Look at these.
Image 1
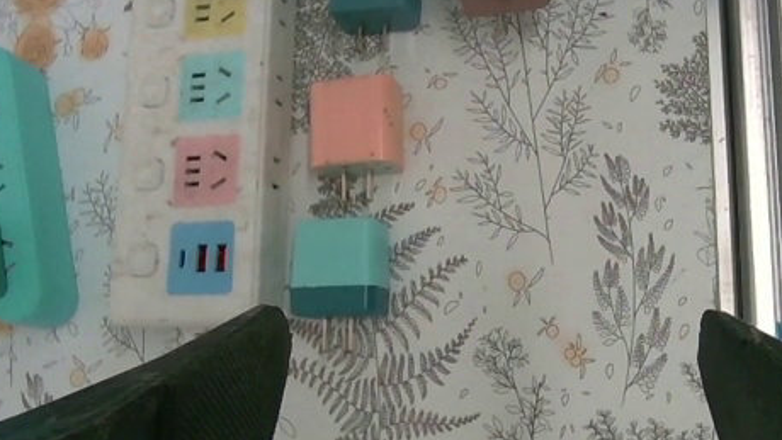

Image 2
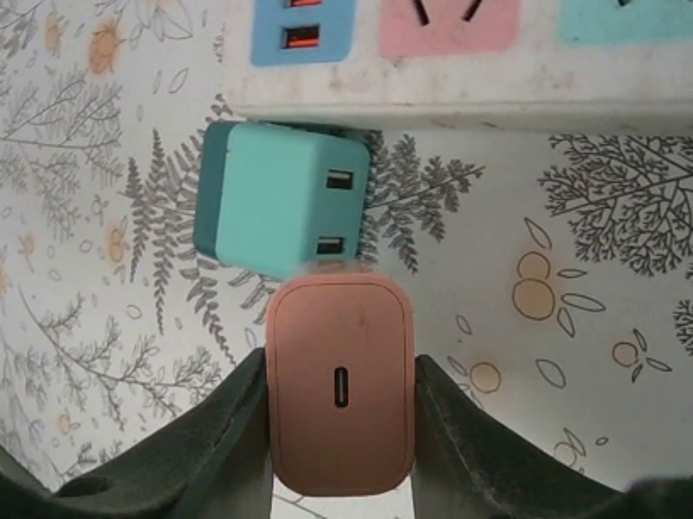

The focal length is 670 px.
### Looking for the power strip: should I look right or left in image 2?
Right.

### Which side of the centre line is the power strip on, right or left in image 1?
Left.

